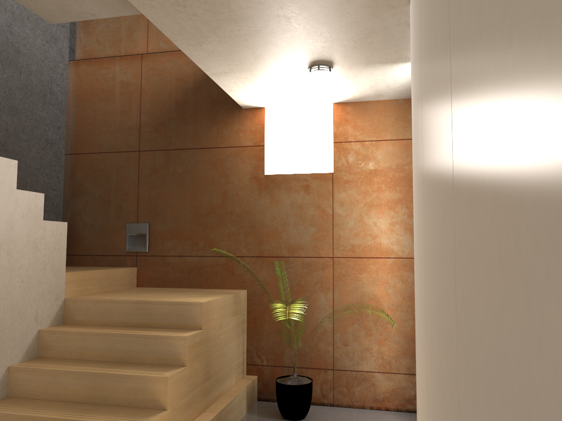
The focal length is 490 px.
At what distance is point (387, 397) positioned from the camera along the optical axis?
12.7 feet

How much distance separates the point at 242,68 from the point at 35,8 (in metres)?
1.38

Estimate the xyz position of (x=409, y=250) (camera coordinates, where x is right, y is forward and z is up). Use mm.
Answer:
(1033, 3924, -321)

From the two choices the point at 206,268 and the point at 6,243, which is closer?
the point at 6,243

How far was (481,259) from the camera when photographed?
1.89ft

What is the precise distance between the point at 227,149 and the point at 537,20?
4065 mm

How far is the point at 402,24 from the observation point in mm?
2701

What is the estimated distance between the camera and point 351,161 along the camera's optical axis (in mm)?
4082

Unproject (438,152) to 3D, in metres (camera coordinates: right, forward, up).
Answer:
(0.35, 1.09, 0.13)

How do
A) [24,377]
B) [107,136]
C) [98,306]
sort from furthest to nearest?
[107,136], [98,306], [24,377]

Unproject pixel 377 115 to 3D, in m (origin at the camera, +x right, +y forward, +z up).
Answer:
(0.80, 4.07, 0.79)

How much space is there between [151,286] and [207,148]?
1.35 m

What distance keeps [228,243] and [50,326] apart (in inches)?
60.7

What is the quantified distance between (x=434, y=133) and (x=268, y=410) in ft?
10.7

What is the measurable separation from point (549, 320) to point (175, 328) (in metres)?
3.14

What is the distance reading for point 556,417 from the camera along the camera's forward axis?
1.04 ft

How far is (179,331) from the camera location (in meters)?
3.13

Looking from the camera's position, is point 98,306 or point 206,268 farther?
point 206,268

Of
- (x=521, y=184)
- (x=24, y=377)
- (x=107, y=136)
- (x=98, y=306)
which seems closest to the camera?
(x=521, y=184)

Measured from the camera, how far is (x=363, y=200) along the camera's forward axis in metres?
4.04

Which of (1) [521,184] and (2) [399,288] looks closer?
(1) [521,184]

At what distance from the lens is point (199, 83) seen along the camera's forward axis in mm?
4447

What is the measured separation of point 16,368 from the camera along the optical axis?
2.93 meters
